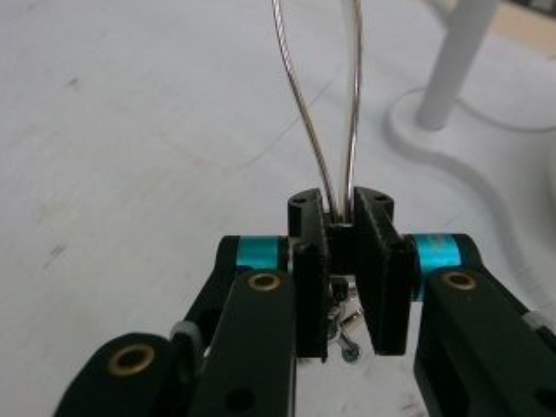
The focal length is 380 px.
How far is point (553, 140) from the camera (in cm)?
25.0
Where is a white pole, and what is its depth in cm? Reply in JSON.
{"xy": [471, 18], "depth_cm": 19.1}
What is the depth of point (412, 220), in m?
0.236
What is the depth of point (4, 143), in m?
0.265
